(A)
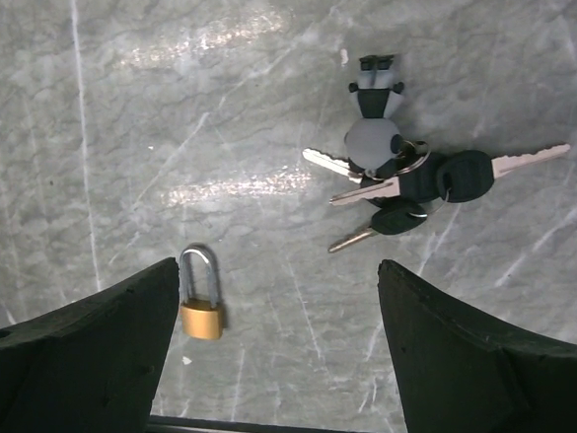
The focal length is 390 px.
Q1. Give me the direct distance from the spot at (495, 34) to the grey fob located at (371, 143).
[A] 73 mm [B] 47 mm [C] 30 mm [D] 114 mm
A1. [A]

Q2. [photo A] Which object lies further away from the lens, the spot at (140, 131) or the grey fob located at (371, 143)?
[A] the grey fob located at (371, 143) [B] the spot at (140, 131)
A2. [B]

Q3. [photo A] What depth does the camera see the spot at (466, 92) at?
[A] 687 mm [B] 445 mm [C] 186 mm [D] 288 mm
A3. [C]

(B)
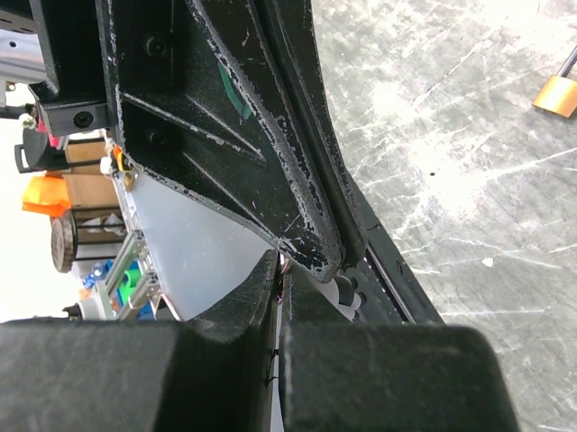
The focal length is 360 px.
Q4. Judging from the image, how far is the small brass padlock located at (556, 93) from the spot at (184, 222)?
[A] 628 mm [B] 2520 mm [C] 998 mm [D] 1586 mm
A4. [A]

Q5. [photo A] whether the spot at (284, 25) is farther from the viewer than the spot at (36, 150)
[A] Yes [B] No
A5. [B]

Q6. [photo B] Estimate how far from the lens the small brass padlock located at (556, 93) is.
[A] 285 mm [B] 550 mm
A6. [A]

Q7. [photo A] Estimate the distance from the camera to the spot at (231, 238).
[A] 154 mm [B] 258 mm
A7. [B]

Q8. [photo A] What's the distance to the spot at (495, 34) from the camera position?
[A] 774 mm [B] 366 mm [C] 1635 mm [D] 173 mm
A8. [D]

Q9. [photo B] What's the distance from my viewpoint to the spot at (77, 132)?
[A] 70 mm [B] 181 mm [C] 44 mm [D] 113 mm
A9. [D]

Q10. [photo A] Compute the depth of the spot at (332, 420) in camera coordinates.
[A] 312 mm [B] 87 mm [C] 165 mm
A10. [A]

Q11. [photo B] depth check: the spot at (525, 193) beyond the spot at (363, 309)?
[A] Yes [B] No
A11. [B]

